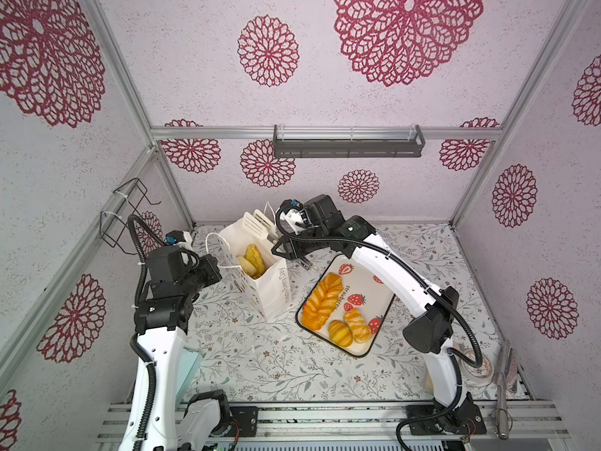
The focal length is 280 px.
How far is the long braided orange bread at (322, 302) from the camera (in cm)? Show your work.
Actual size ≈ 22.8 cm
Edges: (306, 329), (338, 274)
Apparent size = √((338 − 306)² + (329 − 274)²) = 64 px
Depth = focal length × actual size ÷ apparent size = 280 × 22.8 ÷ 64 = 99.8 cm
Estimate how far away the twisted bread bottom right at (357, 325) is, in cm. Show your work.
Actual size ≈ 11.2 cm
Edges: (349, 309), (365, 341)
Apparent size = √((365 − 349)² + (341 − 309)²) = 36 px
Depth = focal length × actual size ÷ apparent size = 280 × 11.2 ÷ 36 = 87.1 cm
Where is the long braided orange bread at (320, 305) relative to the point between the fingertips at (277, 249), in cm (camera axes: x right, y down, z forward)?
12.6, 19.2, 17.8
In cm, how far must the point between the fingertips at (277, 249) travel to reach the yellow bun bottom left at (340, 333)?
33.7
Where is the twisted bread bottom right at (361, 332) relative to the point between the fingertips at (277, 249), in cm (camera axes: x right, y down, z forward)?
25.3, 26.0, 10.4
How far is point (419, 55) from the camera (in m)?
0.791
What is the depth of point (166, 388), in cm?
41.9
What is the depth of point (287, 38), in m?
0.758
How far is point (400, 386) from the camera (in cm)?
81.9
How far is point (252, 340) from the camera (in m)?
0.908
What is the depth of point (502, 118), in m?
0.928
